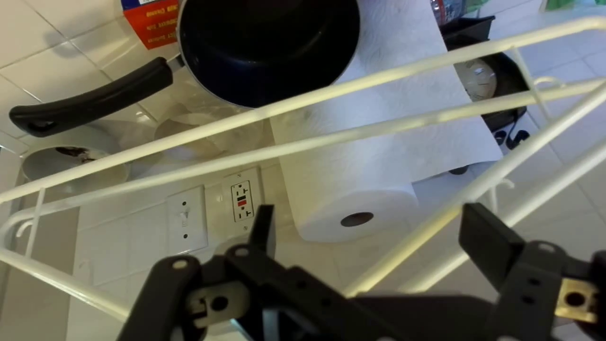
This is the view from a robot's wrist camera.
* **the spot at <389, 91>/the spot at <63, 121> closer to camera:** spot at <63, 121>
* **the spot at <388, 307>/the spot at <472, 196> closer to camera:** spot at <388, 307>
* **the spot at <181, 199>/the spot at <221, 311> closer to camera:** spot at <221, 311>
* **camera-to-spot at <7, 32> distance (inches):** 16.7
* **spatial distance the spot at <221, 311> to the spot at <472, 196> (inches):** 5.5
